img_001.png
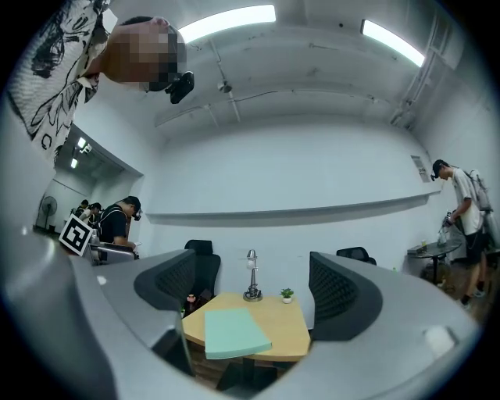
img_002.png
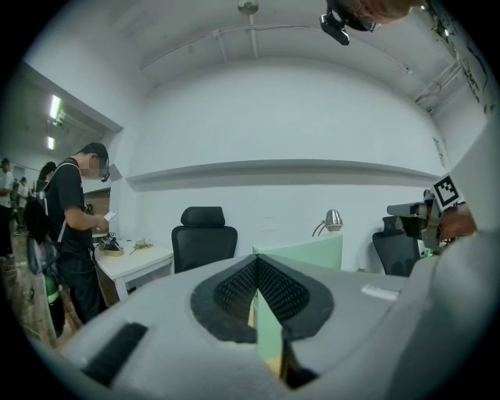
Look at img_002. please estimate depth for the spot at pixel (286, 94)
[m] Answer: It's roughly 0.9 meters from the lens.
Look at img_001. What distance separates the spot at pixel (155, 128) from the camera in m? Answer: The depth is 1.8 meters.
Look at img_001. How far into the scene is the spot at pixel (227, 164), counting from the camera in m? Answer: 1.5 meters.
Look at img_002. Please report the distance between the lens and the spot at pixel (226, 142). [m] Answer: It's 0.9 meters away.
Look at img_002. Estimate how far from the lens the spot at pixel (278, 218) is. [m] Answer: 0.9 meters from the camera.
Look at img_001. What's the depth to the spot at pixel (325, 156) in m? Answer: 1.3 meters or so.
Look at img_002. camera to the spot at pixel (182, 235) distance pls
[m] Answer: About 0.8 meters from the camera.
